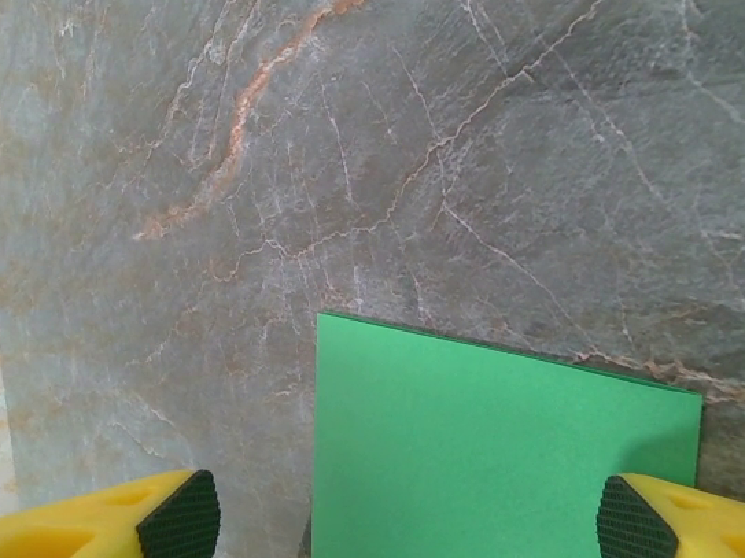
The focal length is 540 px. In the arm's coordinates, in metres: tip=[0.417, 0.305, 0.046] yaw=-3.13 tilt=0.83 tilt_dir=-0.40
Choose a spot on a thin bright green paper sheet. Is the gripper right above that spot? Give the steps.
Thin bright green paper sheet: at (464, 457)
Going straight down, the gripper lands at: (491, 453)
Offset right in the image ≈ -0.007 m
Offset up in the image ≈ -0.004 m
Image right, in the arm's axes = (cos(yaw), sin(yaw)) = (cos(-3.13), sin(-3.13)) = (-1.000, -0.012)
Image up, in the arm's axes = (-sin(yaw), cos(yaw)) = (0.012, -1.000)
Move = offset right × image right + offset up × image up = -0.007 × (-1.000, -0.012) + (-0.004) × (0.012, -1.000) = (0.007, 0.004) m
Goal = tip + move = (0.417, 0.305) + (0.007, 0.004) = (0.424, 0.309) m
Distance to move = √(0.007² + 0.004²) = 0.008 m
Lined up (within 0.02 m)? 0.008 < 0.02, so yes
